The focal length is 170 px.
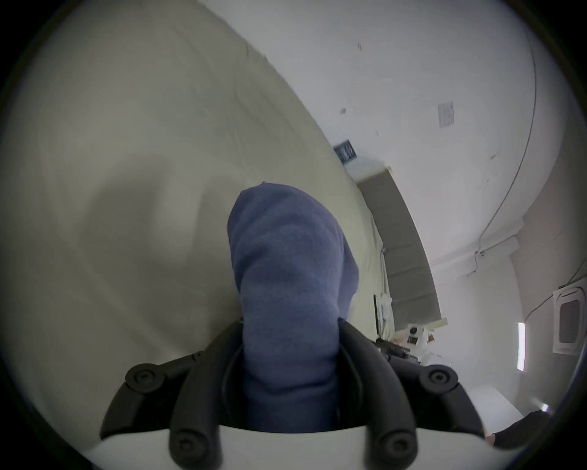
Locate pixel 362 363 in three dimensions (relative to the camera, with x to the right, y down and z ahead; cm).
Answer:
(2.7, 5.0, 5.3)

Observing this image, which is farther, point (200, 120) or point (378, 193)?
point (378, 193)

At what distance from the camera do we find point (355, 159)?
48.23 inches

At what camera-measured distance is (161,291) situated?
7.5cm

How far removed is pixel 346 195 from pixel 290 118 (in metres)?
0.387

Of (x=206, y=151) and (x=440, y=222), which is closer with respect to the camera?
(x=206, y=151)

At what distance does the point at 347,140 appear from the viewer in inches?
42.63

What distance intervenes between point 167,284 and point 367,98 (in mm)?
1245

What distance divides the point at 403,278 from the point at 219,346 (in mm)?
1059

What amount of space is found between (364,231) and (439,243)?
78.91 inches

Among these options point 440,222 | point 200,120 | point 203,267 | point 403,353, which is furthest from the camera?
point 440,222

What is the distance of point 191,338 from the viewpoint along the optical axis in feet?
0.260

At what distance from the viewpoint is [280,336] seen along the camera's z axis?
0.214ft

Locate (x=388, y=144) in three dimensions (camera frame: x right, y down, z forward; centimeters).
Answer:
(72.7, -69.7, 108.3)

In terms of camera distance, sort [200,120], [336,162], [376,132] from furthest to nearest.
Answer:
[376,132] > [336,162] > [200,120]

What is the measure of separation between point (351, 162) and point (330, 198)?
1.015 metres

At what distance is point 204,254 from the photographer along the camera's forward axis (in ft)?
0.357

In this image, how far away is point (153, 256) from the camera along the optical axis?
0.078m

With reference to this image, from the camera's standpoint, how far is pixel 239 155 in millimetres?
168

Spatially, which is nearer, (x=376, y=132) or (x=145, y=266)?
(x=145, y=266)

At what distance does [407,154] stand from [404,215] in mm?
597

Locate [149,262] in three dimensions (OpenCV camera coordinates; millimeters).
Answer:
(-81, 15, 75)

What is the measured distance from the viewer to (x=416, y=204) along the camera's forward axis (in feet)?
5.543
